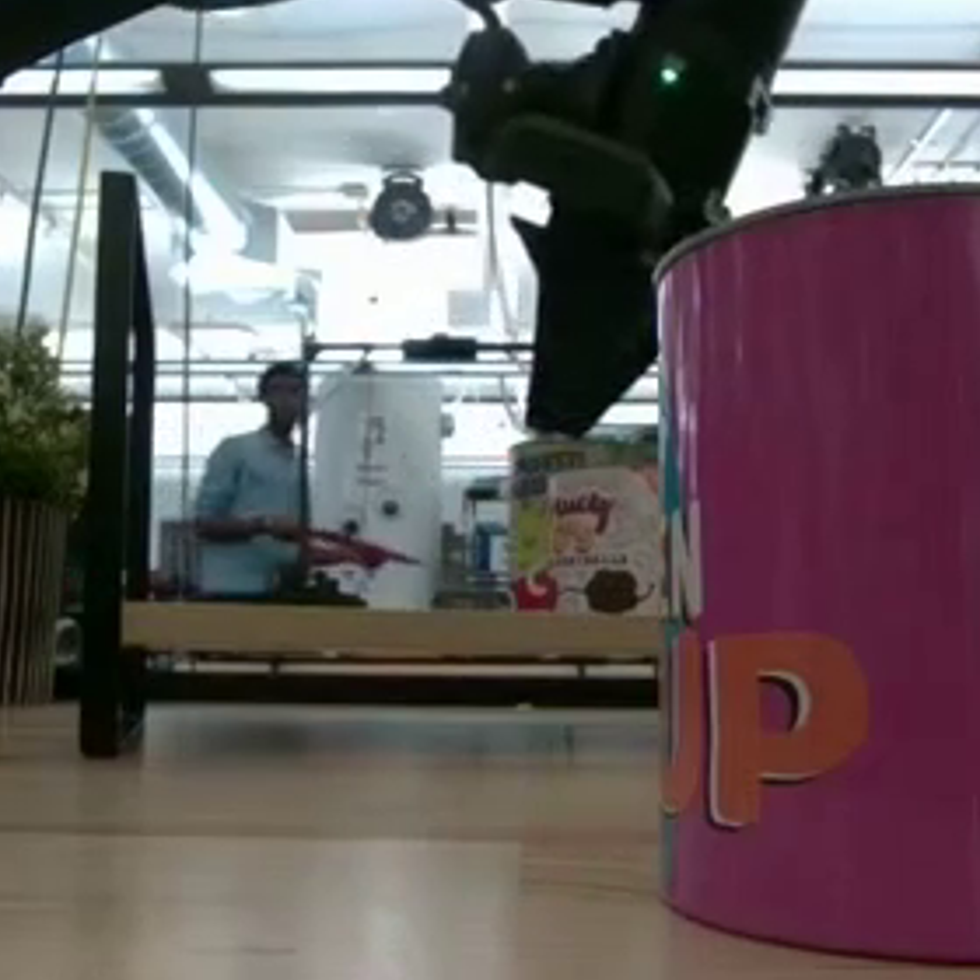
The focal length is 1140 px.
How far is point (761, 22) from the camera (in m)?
0.406
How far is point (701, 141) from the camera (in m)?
0.411
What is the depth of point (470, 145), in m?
0.438
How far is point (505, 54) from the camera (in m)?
0.413
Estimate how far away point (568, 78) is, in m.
0.426
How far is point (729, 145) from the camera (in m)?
0.418
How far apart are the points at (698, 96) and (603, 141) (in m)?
0.077
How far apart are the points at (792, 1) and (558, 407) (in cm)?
16.8
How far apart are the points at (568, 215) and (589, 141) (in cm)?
4.8
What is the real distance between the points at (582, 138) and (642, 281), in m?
0.061
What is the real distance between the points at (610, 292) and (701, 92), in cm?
7.8
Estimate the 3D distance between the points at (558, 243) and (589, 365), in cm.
4.7
